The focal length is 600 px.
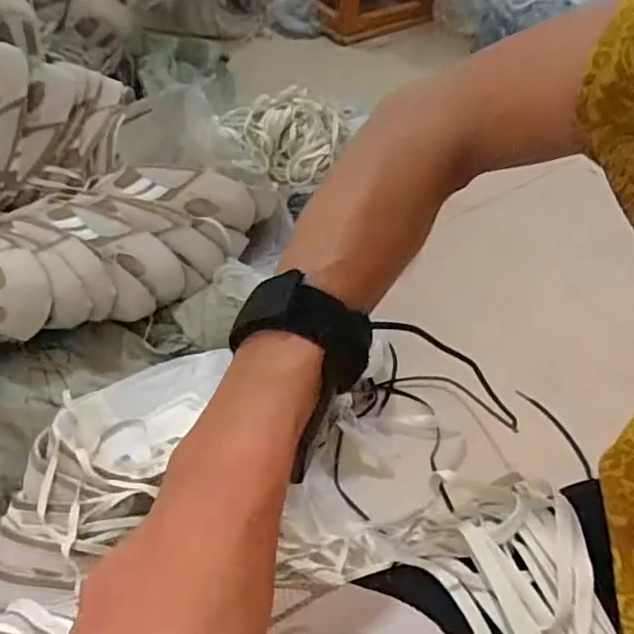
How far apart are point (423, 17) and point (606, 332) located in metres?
1.087

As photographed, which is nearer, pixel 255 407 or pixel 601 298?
pixel 255 407

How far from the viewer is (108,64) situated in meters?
1.084

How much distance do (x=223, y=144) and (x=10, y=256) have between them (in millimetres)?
322

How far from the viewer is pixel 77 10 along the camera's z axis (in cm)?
104.9

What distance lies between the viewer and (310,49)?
136.4 centimetres

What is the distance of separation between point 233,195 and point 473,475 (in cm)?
45.4

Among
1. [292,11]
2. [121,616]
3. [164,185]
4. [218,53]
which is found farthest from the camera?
[292,11]

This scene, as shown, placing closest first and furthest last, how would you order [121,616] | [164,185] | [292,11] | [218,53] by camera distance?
[121,616], [164,185], [218,53], [292,11]

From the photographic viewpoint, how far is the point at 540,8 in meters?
1.324

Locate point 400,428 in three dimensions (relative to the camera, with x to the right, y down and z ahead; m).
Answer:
(0.107, 0.143, 0.779)

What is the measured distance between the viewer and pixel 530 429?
82.6cm

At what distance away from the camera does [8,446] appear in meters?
0.645

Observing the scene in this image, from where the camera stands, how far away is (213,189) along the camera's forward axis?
750 mm

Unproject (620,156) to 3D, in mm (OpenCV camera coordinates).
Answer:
(120, -63, 242)

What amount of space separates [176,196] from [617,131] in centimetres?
59.8

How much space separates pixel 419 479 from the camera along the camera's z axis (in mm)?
732

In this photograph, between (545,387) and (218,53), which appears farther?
(218,53)

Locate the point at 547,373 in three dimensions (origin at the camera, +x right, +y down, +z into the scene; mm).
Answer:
(313, 77, 832)

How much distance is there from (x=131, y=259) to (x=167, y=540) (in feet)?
1.775

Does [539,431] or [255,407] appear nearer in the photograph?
[255,407]

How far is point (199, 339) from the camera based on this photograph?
69.5 cm

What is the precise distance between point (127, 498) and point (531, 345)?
55.7 cm
